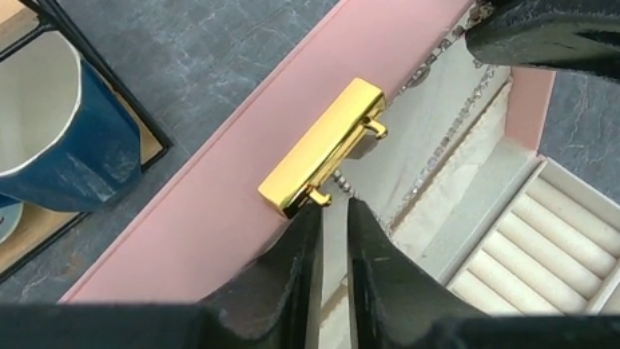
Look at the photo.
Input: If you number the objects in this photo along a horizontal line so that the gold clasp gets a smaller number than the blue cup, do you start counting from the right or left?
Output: right
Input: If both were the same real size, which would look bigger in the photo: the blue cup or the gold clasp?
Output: the gold clasp
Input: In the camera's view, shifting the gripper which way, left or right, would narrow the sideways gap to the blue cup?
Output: left
